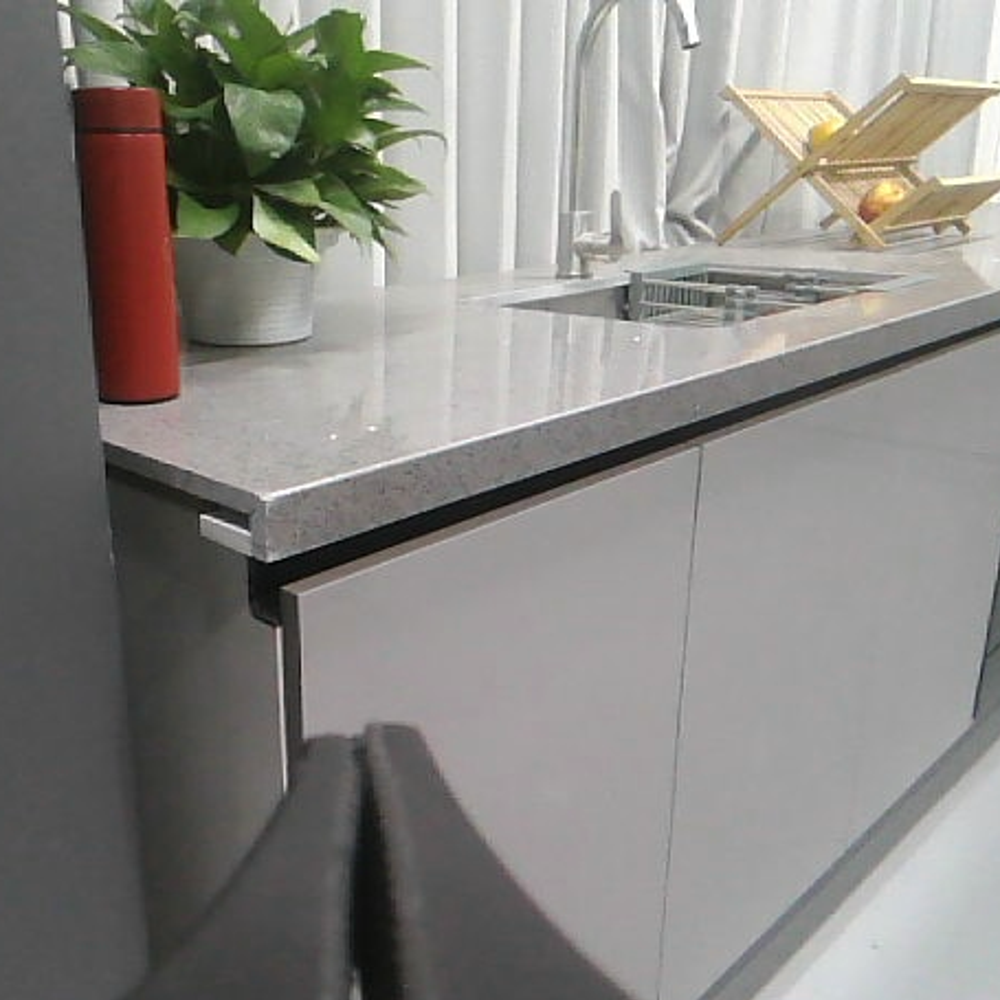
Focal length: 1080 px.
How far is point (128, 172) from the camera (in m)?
0.812
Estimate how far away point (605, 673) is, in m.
0.964
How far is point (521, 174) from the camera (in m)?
1.810
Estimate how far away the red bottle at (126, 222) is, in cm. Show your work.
Physical size: about 23.7 cm
Edges: (115, 88), (141, 401)
Size in pixels = sqrt((141 - 115)^2 + (401 - 88)^2) = 314 px
Depth = focal length * physical size / size in pixels = 1080 * 23.7 / 314 = 81.5 cm
